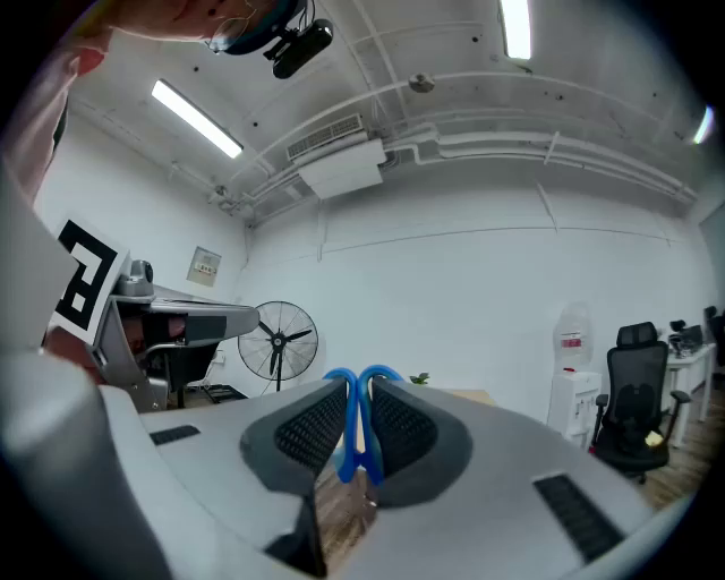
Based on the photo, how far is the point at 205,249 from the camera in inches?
76.29

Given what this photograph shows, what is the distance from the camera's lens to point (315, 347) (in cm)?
152.6

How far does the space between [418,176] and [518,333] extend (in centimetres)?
193.2

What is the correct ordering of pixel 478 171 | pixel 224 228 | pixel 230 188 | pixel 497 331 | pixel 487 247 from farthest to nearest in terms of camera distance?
pixel 224 228
pixel 230 188
pixel 478 171
pixel 487 247
pixel 497 331

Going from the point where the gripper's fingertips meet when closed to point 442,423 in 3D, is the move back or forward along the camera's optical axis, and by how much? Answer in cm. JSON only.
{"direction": "back", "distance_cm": 5.1}

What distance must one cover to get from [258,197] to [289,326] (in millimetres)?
1978

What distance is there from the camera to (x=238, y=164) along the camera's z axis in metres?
1.507

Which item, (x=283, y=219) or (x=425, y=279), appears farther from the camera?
(x=283, y=219)

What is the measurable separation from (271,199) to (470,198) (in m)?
2.667

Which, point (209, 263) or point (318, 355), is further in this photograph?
point (209, 263)

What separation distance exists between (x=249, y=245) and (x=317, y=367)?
242.0cm

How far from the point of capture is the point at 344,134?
1209mm

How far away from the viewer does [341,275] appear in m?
1.754

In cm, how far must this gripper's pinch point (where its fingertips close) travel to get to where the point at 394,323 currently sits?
135.7

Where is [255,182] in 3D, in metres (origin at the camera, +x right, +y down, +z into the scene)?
(-1.507, -1.539, 1.928)

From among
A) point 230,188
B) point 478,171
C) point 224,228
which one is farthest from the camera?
point 224,228

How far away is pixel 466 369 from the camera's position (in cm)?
110.7

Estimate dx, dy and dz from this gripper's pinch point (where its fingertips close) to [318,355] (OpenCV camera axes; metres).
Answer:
(-0.427, 0.567, 1.498)

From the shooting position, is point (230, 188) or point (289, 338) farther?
point (230, 188)

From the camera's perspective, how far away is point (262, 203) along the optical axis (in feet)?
7.457

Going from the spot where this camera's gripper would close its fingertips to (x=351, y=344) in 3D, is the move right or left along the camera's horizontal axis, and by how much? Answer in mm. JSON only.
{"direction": "left", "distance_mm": 94}

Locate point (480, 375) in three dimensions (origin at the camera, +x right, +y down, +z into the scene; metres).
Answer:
(0.877, 0.619, 1.051)

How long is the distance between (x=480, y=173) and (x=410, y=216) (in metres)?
1.013

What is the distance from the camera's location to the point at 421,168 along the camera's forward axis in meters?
1.779

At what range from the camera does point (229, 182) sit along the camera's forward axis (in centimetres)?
175.3

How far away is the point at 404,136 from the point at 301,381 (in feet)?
8.533

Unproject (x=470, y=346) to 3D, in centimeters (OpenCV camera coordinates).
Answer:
(81.8, 40.8, 114.3)
